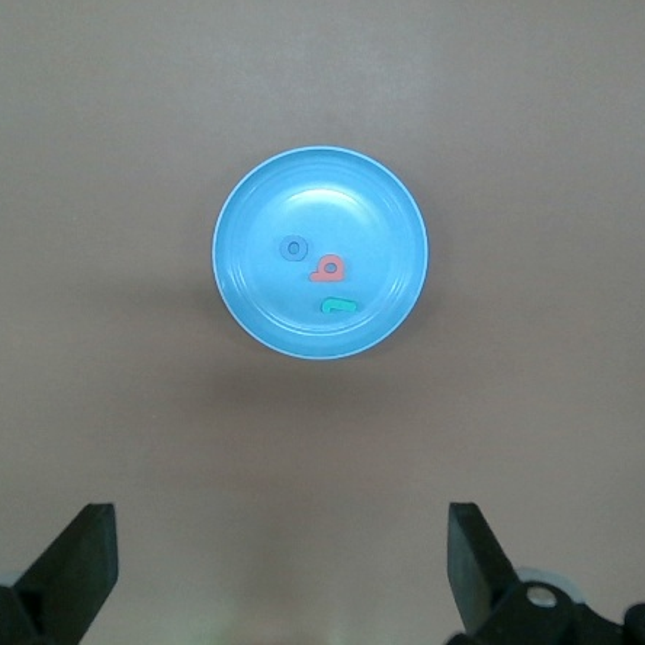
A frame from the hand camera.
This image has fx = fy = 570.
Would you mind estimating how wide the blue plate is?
Approximately 0.196 meters.
